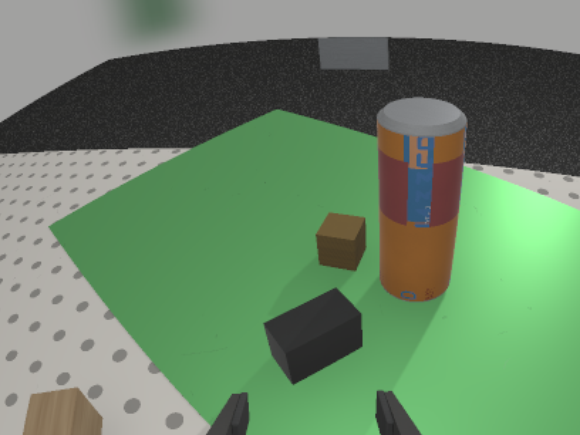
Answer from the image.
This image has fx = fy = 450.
From the wrist camera, does the can seen at (418, 195) show up left or right of the gripper?
Answer: right
How far does the TCP still need to travel forward to reach the level of the can seen at (418, 195)? In m, please. Leave out the unit.
Answer: 0.110
The block seen at (63, 430) — depth? In m, please. Leave out the unit.
Answer: 0.212
how to center the jaws on the block seen at (63, 430)? left or right, up or down, how much
In m, please. Leave out the unit. Use signs: + is right and up.
Answer: [-0.140, -0.053]
To point the jaws dead-on at the cube seen at (341, 240), how much should they move horizontally and vertically in the tool frame? In m, please. Leave out the unit. Use signs: + is right and up.
Answer: [0.023, 0.035]
